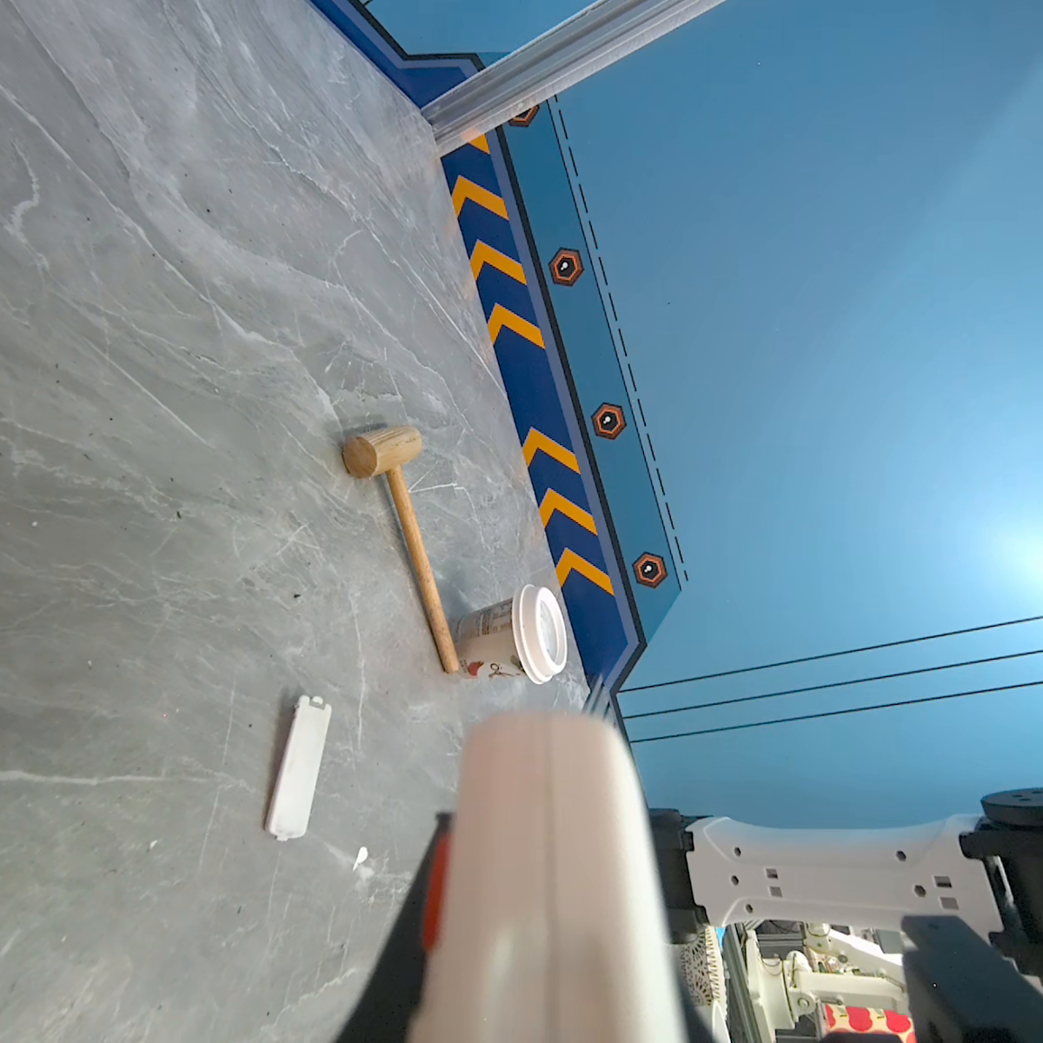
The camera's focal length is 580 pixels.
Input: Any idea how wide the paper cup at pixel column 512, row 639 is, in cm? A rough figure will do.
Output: Roughly 9 centimeters.
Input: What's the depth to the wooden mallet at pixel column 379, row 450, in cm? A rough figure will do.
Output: The wooden mallet at pixel column 379, row 450 sits about 39 centimeters away.
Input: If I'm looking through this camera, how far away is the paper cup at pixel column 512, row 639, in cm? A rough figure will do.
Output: Looks like 44 centimeters.
